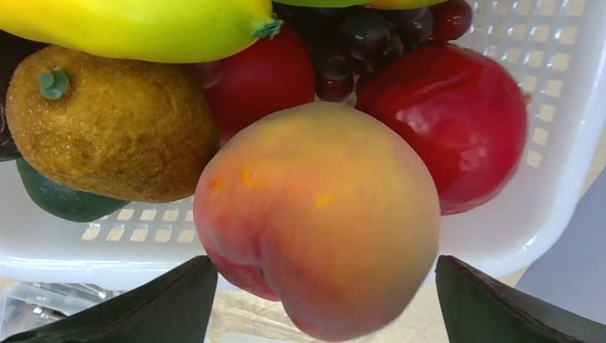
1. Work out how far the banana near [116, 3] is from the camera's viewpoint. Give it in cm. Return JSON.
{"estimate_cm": 8.1}
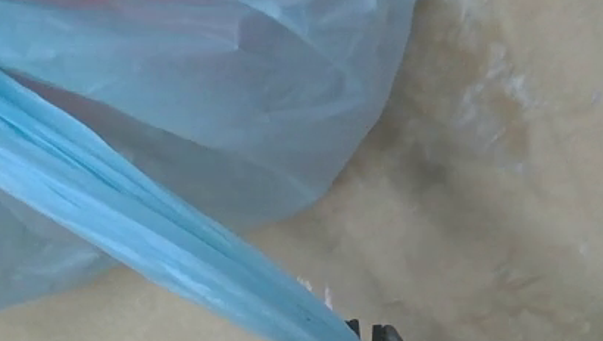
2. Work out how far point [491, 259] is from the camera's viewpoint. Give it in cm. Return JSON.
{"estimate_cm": 18.9}
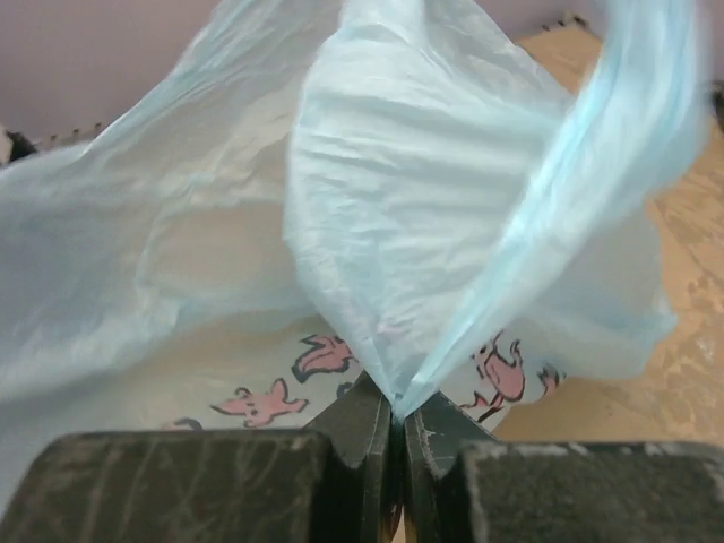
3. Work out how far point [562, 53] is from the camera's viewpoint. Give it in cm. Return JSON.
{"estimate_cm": 69.6}
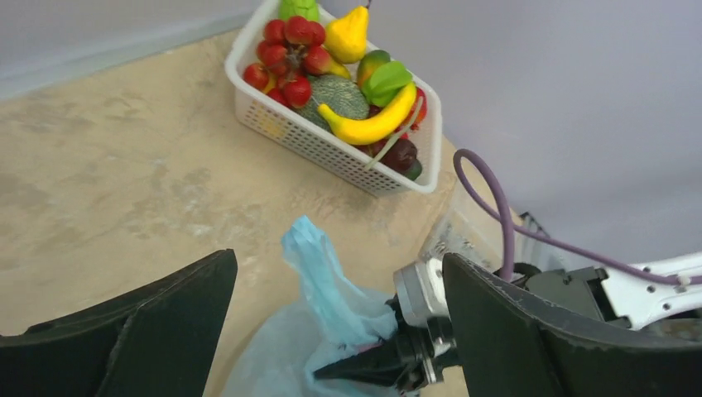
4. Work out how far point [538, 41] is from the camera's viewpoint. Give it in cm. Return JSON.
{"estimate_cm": 65.1}
